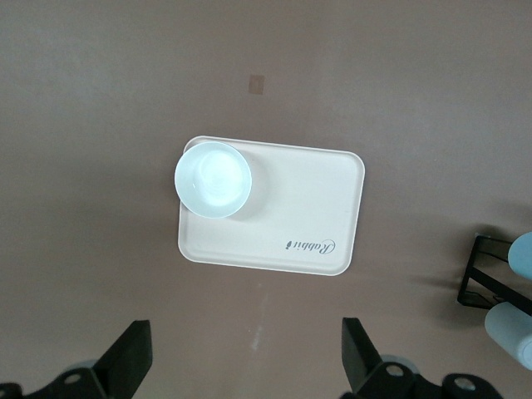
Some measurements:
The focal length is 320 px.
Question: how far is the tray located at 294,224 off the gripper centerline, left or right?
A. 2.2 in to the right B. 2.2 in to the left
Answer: A. 2.2 in to the right

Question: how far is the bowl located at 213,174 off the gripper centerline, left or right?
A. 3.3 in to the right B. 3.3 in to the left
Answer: B. 3.3 in to the left

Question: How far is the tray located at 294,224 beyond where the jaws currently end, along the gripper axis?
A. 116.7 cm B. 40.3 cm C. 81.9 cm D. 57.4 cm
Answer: B. 40.3 cm

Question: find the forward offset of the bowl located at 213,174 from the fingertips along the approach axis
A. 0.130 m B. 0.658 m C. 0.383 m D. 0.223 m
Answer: C. 0.383 m

